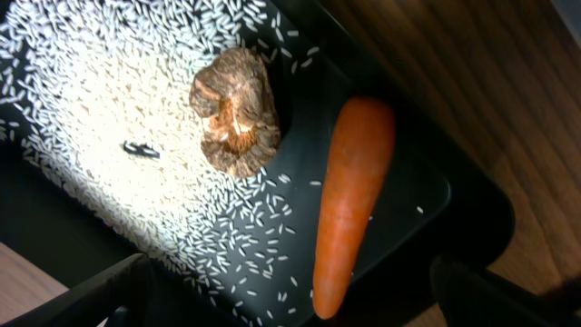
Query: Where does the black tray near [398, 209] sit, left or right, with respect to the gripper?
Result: right
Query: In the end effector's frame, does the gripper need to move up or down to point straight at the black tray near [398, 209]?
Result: down
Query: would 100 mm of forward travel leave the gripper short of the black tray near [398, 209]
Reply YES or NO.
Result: NO
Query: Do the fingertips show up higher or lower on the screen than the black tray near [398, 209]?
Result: lower
